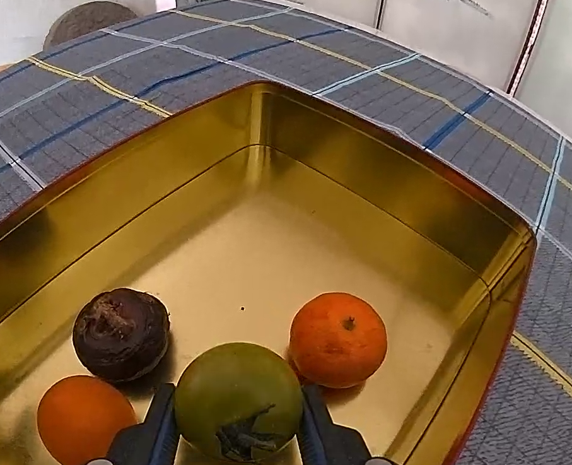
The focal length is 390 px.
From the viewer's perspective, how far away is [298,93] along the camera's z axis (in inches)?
8.30

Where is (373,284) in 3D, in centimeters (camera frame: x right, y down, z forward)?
(4.3, 2.4, 18.5)

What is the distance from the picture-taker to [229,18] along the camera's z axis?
468mm

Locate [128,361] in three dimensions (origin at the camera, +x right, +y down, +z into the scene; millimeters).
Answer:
(-55, 45, 124)

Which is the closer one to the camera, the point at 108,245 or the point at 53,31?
the point at 108,245

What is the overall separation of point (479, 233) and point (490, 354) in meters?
0.079

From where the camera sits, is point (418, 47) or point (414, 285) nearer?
point (414, 285)

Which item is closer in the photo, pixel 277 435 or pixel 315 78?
pixel 277 435

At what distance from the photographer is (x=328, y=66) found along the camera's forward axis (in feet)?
1.209

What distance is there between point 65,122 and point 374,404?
294 mm

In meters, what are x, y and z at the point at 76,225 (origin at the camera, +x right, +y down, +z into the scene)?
(-0.097, -0.006, 0.163)

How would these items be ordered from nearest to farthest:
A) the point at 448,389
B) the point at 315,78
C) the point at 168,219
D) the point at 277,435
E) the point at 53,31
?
the point at 277,435
the point at 448,389
the point at 168,219
the point at 315,78
the point at 53,31

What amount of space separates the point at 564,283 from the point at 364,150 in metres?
0.159

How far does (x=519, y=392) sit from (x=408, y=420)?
66 millimetres

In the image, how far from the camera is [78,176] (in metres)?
0.151

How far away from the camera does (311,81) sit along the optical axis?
33.6 centimetres

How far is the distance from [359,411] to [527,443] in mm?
89

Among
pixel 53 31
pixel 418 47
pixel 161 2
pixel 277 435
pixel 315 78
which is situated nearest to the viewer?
pixel 277 435

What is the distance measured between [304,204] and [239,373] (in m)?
0.132

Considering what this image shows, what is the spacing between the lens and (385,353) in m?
0.138

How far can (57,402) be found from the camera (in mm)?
101

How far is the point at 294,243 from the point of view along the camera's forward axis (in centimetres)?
19.6

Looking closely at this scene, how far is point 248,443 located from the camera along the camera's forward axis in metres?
0.091
